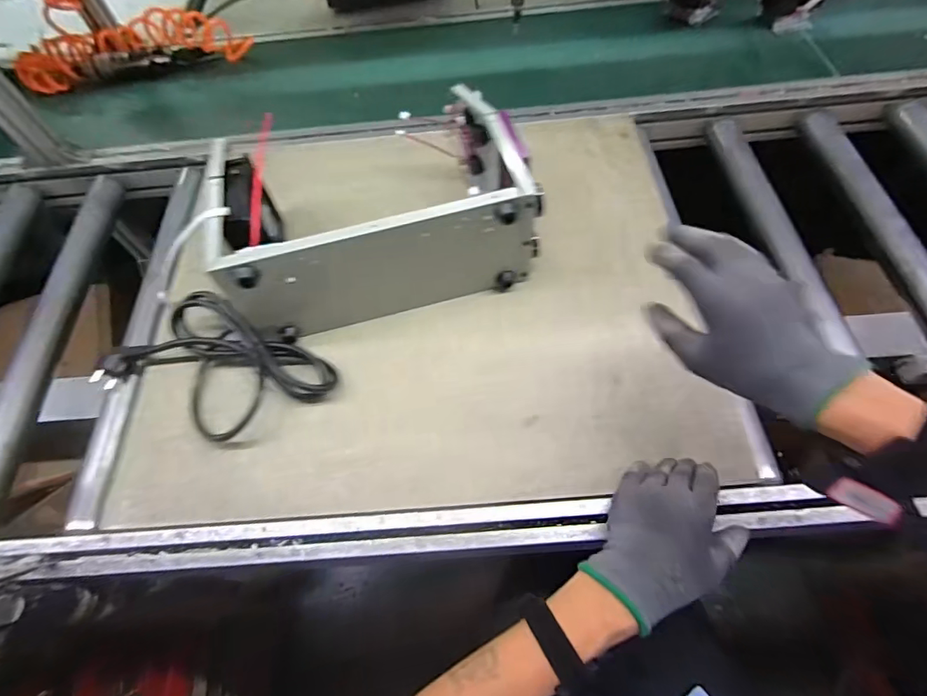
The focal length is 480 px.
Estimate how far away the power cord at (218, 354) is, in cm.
59.1
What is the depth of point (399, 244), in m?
0.527
